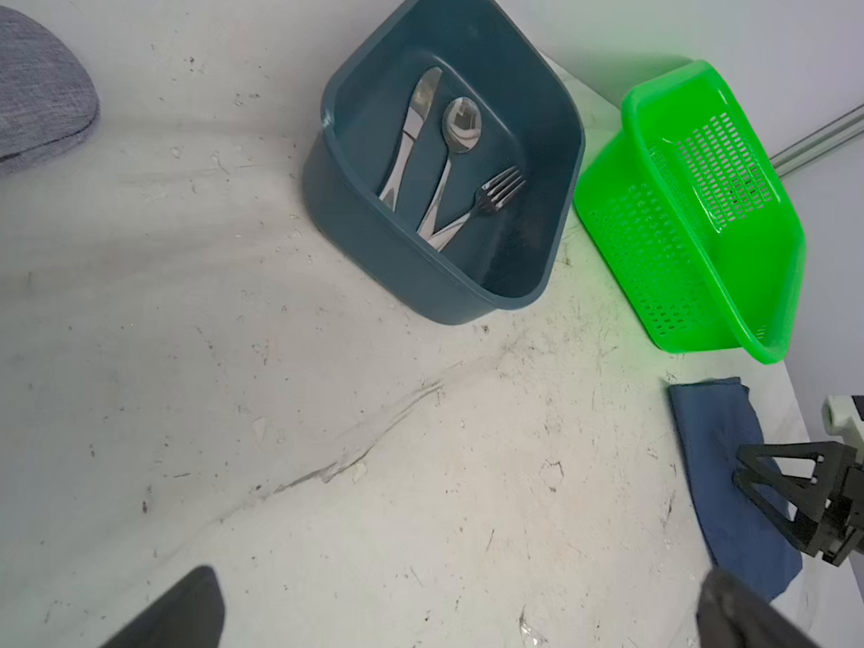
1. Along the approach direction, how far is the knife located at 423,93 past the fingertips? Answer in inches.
14.4 inches.
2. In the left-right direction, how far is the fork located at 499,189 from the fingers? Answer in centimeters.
Right by 3.2 centimeters.
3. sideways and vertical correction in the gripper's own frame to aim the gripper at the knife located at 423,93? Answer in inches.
Left by 1.2 inches, up by 2.8 inches.
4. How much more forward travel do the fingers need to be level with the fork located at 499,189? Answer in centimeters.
34.4 centimeters.
